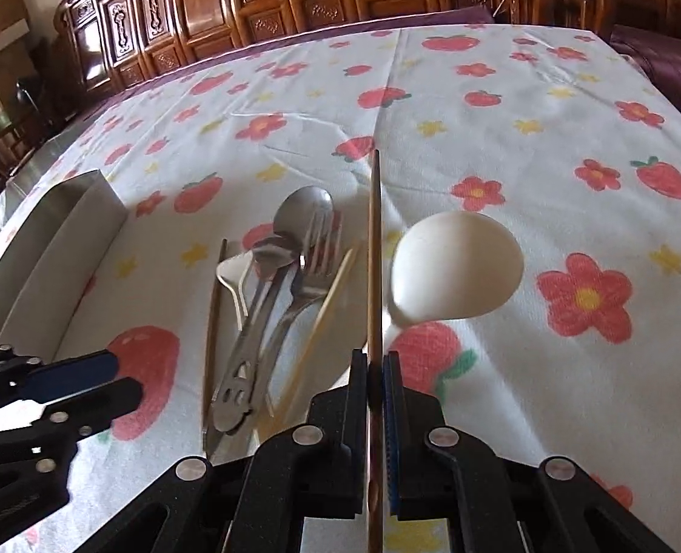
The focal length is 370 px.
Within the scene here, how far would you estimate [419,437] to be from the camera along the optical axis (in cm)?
8.2

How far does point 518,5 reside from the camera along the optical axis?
24.24 inches

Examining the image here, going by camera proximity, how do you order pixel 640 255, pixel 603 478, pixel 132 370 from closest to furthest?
1. pixel 603 478
2. pixel 640 255
3. pixel 132 370

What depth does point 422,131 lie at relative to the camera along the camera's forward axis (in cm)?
28.6

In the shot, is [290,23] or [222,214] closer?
[222,214]

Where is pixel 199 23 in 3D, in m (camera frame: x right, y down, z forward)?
(-0.566, -0.956, 1.117)

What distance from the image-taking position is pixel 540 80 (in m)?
0.311

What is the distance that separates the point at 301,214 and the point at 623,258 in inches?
7.82

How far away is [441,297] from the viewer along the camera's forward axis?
145 millimetres

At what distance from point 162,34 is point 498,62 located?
56.39 inches

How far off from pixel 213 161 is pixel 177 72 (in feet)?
3.795

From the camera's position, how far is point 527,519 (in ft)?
0.198

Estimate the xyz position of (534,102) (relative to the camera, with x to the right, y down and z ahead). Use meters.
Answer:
(0.177, -0.162, 0.285)

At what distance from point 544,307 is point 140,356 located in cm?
23.5

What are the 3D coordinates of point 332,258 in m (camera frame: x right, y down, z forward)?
(-0.005, -0.011, 0.218)

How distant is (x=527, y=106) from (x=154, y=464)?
386 millimetres

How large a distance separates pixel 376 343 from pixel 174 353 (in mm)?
140

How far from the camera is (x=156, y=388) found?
0.193 m

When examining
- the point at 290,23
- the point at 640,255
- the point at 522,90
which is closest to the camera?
the point at 640,255

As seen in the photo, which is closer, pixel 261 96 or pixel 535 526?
pixel 535 526

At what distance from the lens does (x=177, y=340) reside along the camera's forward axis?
8.30 inches

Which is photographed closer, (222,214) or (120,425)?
(120,425)

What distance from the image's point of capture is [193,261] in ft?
0.825
